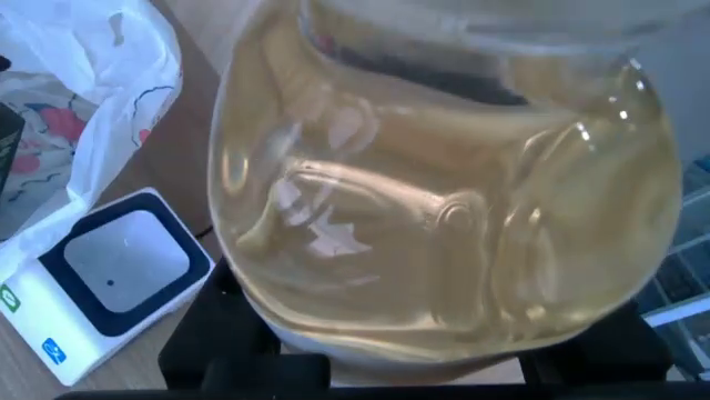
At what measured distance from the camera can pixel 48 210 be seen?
21.4 centimetres

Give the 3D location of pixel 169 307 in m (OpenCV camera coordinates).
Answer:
(-0.136, 0.080, 0.262)

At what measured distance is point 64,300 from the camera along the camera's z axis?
22.5 cm

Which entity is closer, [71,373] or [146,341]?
[71,373]

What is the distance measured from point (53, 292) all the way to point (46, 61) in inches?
9.64

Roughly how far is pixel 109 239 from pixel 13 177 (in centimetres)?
10.9

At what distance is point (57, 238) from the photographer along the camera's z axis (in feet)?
0.71

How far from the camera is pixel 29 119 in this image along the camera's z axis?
0.33 m

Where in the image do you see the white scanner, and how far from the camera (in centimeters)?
(104, 272), 25.0 centimeters

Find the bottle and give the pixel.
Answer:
[444, 211]

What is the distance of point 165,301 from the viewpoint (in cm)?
26.2

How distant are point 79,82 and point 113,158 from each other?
0.580ft

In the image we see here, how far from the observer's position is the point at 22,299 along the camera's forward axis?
0.750ft

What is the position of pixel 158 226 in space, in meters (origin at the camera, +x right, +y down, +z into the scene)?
(-0.158, 0.023, 0.288)

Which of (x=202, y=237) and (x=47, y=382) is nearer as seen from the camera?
(x=47, y=382)

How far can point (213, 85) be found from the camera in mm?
557

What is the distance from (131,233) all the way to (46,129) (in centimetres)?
16.2

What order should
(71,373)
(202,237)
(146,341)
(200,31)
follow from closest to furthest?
(71,373), (146,341), (202,237), (200,31)

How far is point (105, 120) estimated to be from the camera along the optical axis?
242 mm
